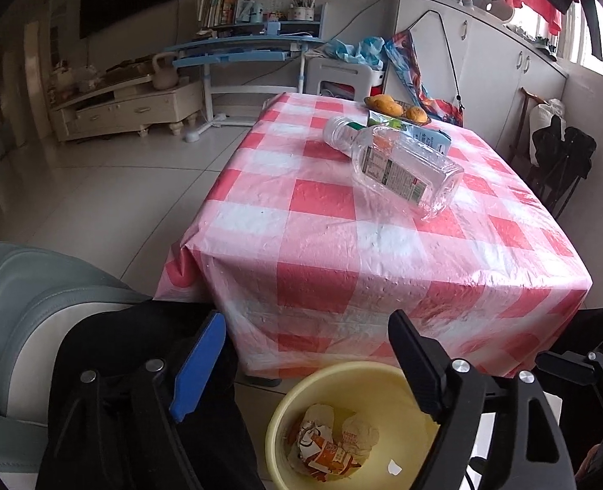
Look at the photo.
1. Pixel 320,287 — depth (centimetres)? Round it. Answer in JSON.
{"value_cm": 18}
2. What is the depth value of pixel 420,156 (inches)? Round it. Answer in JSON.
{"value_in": 8}
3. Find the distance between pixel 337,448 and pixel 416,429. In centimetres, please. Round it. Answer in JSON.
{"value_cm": 17}
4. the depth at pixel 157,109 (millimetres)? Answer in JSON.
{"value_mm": 1223}
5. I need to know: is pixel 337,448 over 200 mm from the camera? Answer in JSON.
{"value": true}
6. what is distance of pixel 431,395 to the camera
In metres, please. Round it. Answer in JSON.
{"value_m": 0.06}
